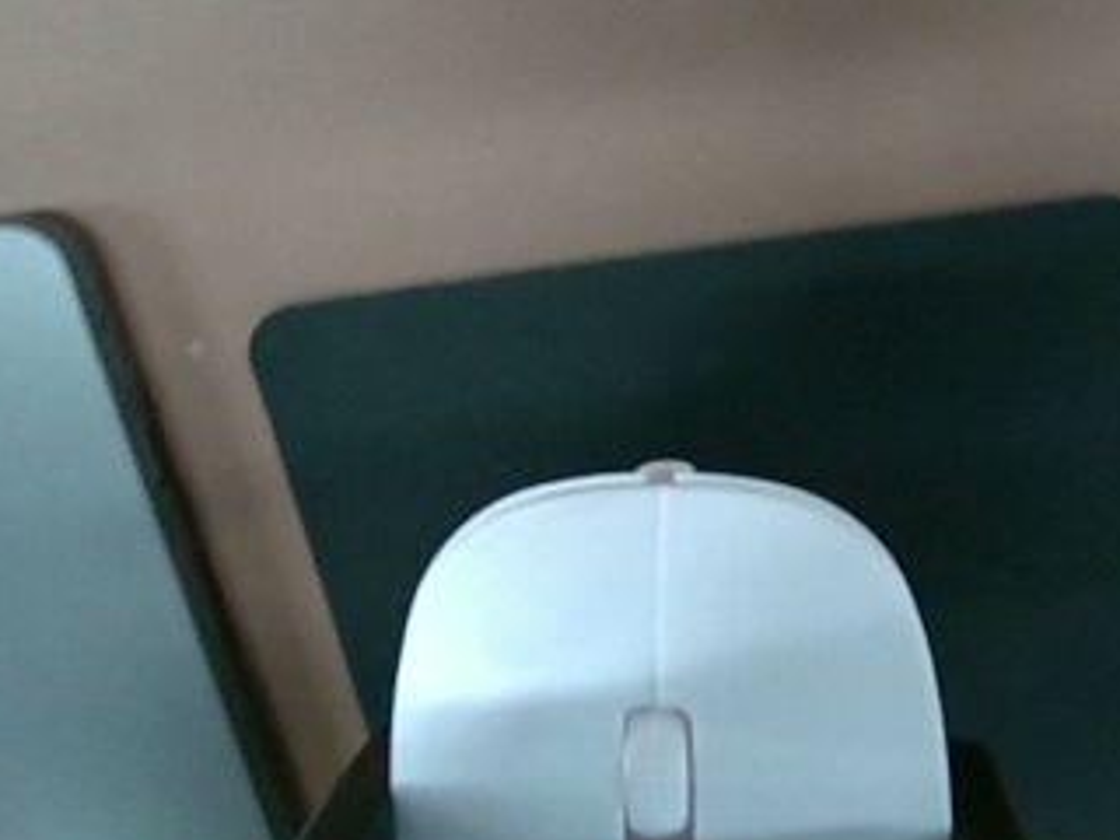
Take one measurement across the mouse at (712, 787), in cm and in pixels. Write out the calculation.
True size ≈ 5.8 cm
Edges: (393, 787), (946, 787)
Size in pixels = 946 - 393 = 553 px
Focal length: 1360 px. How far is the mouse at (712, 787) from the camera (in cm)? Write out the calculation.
Distance from the camera = focal length * true size / size in pixels = 1360 * 5.8 / 553 = 14.3 cm
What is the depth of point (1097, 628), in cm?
25.7
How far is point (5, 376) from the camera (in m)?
0.240
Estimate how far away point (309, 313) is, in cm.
24.3
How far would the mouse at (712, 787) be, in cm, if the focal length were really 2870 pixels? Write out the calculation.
Distance from the camera = focal length * true size / size in pixels = 2870 * 5.8 / 553 = 30.1 cm
